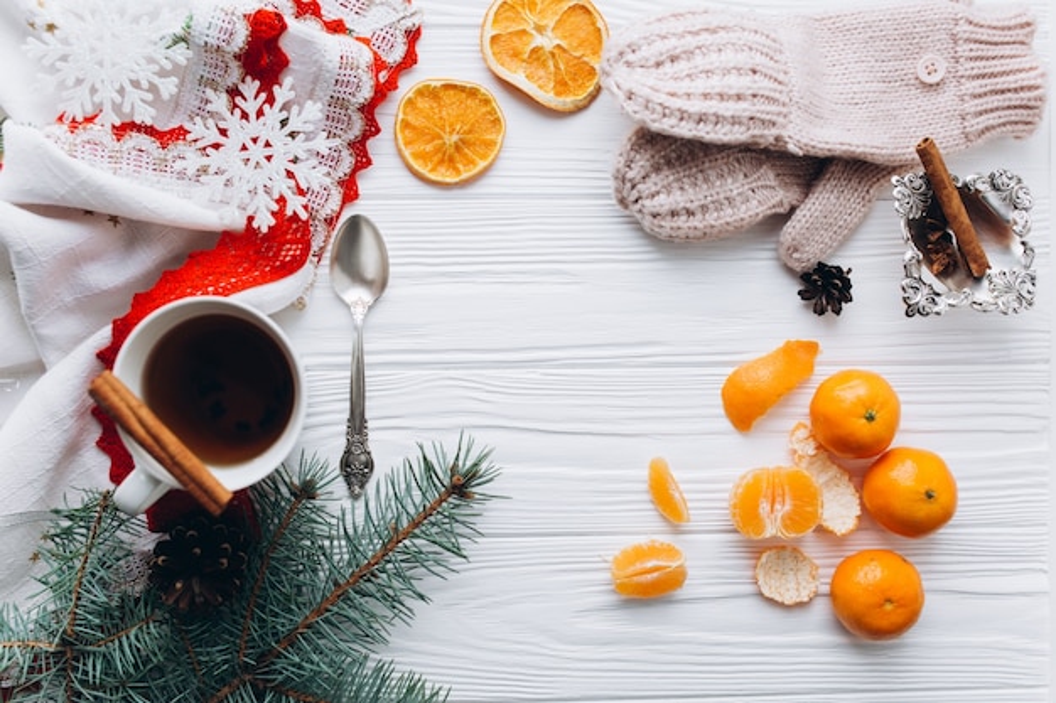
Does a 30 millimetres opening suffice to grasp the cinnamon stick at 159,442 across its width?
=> Yes.
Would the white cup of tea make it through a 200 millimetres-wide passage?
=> Yes.
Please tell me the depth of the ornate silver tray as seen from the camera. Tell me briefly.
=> Roughly 727 millimetres.
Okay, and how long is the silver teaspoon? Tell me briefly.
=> Around 139 millimetres, longest side.
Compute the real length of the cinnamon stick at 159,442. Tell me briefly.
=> around 78 millimetres
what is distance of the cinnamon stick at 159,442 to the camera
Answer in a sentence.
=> The camera is 621 millimetres from the cinnamon stick at 159,442.
